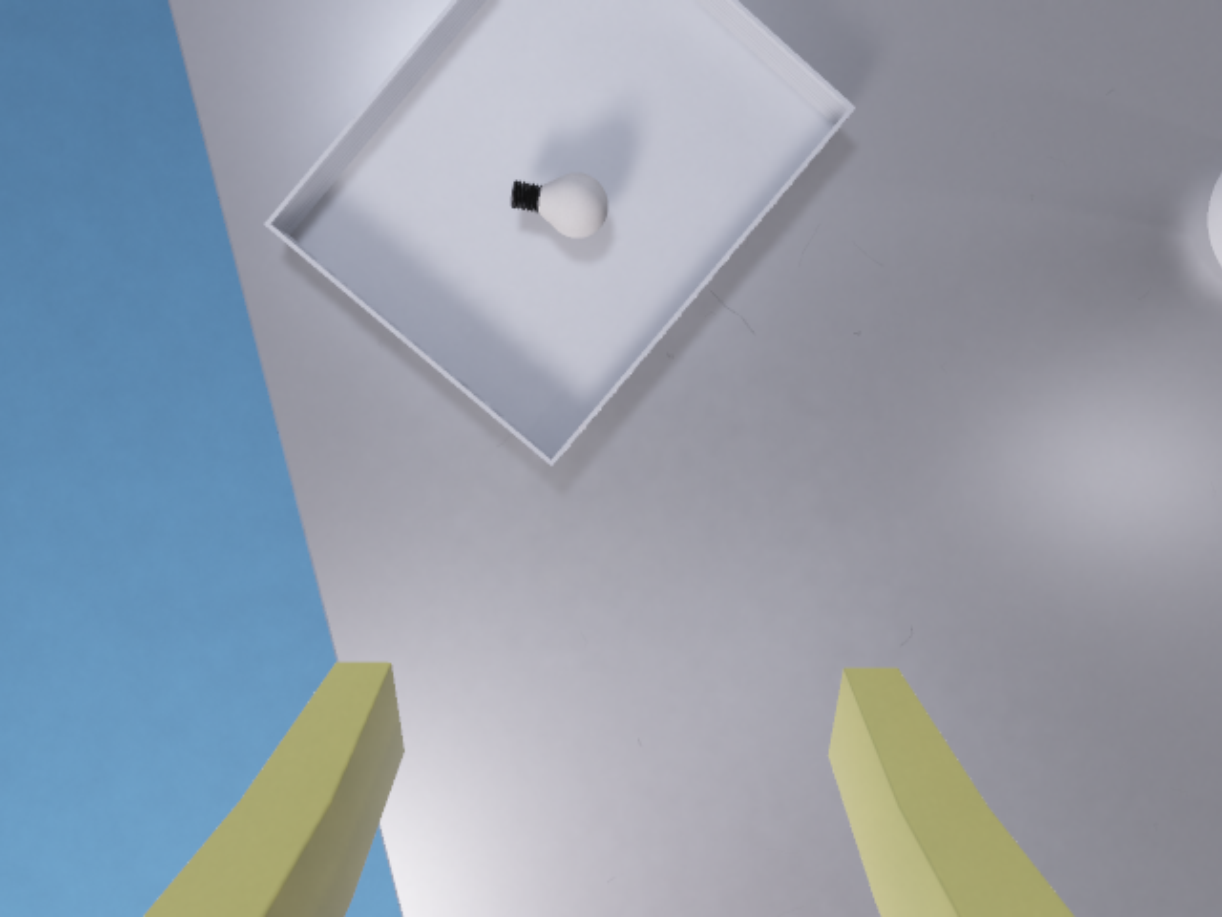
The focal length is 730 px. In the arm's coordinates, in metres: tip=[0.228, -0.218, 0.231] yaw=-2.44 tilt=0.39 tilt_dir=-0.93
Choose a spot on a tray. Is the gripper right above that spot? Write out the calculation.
Tray: pixel (537, 113)
Going straight down, the gripper lands at: (606, 489)
Error right in the picture ~ -0.039 m
Error up in the picture ~ 0.194 m
Picture right, in the arm's axes = (cos(yaw), sin(yaw)) = (cos(-2.44), sin(-2.44)) = (-0.764, -0.645)
Picture up, in the arm's axes = (-sin(yaw), cos(yaw)) = (0.645, -0.764)
Move = error right * picture right + error up * picture up = -0.039 * (-0.764, -0.645) + 0.194 * (0.645, -0.764) = (0.155, -0.123) m
New position = tip + move = (0.228, -0.218) + (0.155, -0.123) = (0.383, -0.341) m
Distance to move = sqrt(0.155**2 + (-0.123)**2) = 0.198 m
Lined up (within 0.02 m)? 0.198 >= 0.02, so no
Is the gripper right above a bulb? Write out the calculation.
Bulb: pixel (566, 203)
Going straight down, the gripper lands at: (606, 489)
Error right in the picture ~ -0.022 m
Error up in the picture ~ 0.139 m
Picture right, in the arm's axes = (cos(yaw), sin(yaw)) = (cos(-2.44), sin(-2.44)) = (-0.764, -0.645)
Picture up, in the arm's axes = (-sin(yaw), cos(yaw)) = (0.645, -0.764)
Move = error right * picture right + error up * picture up = -0.022 * (-0.764, -0.645) + 0.139 * (0.645, -0.764) = (0.106, -0.092) m
New position = tip + move = (0.228, -0.218) + (0.106, -0.092) = (0.334, -0.310) m
Distance to move = sqrt(0.106**2 + (-0.092)**2) = 0.140 m
Lined up (within 0.02 m)? 0.140 >= 0.02, so no
